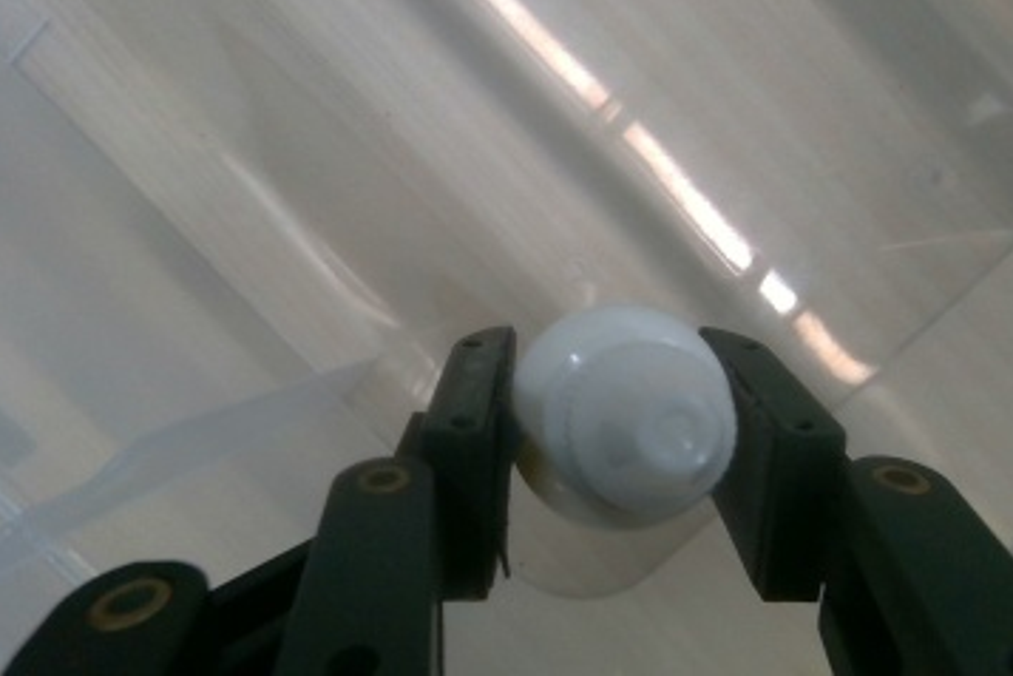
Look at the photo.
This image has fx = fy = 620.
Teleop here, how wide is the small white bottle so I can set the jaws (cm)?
It measures about 2.8 cm.

